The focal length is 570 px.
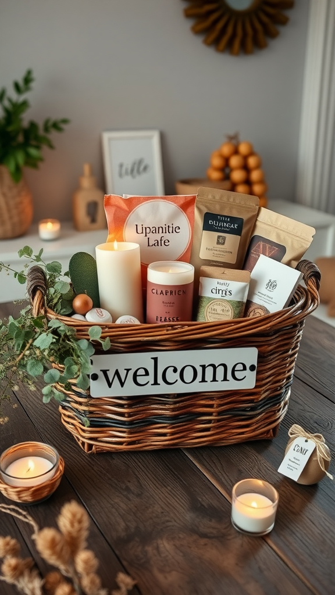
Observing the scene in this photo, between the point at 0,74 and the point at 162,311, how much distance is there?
177cm

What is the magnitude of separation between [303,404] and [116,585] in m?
0.49

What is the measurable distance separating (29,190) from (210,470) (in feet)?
6.12

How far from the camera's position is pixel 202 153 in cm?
270

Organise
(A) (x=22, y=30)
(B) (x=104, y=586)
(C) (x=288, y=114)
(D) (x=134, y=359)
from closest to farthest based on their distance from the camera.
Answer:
(B) (x=104, y=586) → (D) (x=134, y=359) → (A) (x=22, y=30) → (C) (x=288, y=114)

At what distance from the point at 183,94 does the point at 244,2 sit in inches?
18.8

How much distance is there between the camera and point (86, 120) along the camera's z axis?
7.97 ft

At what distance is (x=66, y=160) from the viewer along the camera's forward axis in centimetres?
245

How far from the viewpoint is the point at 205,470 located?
2.61ft

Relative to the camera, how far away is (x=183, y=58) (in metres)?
2.50

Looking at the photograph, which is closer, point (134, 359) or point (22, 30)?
point (134, 359)

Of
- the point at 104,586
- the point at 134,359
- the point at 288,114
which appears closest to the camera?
the point at 104,586

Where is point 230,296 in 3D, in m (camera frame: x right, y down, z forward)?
(0.10, 0.00, 0.85)

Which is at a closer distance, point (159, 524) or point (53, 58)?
point (159, 524)

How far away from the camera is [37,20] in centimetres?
222

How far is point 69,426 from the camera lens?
0.87 metres

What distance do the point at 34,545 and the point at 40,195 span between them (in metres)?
1.97

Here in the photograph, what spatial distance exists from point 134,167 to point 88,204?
0.97 ft

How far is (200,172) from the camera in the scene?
272cm

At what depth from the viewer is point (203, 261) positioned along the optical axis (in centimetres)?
96

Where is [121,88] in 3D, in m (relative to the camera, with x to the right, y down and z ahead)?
(-0.20, -0.91, 2.45)

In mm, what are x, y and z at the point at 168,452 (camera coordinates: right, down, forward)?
(2, 230, 839)

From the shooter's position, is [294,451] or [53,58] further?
[53,58]
